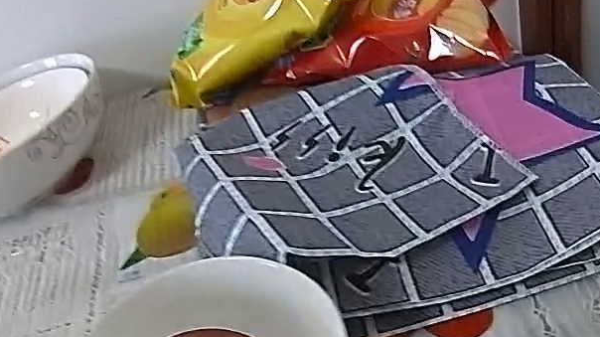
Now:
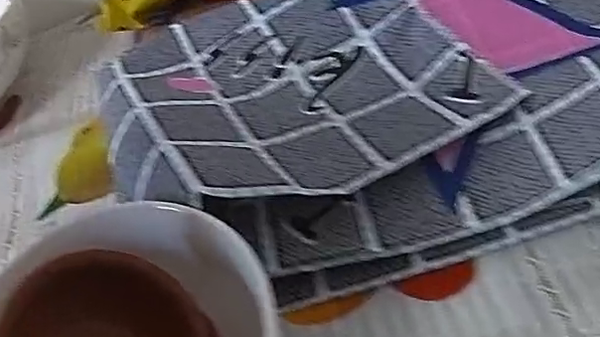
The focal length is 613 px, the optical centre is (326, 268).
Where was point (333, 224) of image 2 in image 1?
[381, 280]
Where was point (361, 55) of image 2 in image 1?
[402, 144]
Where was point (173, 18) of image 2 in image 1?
[237, 101]
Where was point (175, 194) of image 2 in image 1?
[264, 252]
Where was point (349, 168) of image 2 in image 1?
[395, 237]
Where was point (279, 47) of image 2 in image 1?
[335, 134]
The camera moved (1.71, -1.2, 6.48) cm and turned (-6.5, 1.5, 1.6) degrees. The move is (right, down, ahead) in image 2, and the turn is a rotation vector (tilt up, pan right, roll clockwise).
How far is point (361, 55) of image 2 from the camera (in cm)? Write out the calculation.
In image 1: (402, 144)
Lens distortion: too large to triangulate
Estimated depth ≈ 28.9 cm
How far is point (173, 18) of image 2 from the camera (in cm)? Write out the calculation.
In image 1: (237, 101)
Lens distortion: too large to triangulate
Estimated depth ≈ 40.8 cm
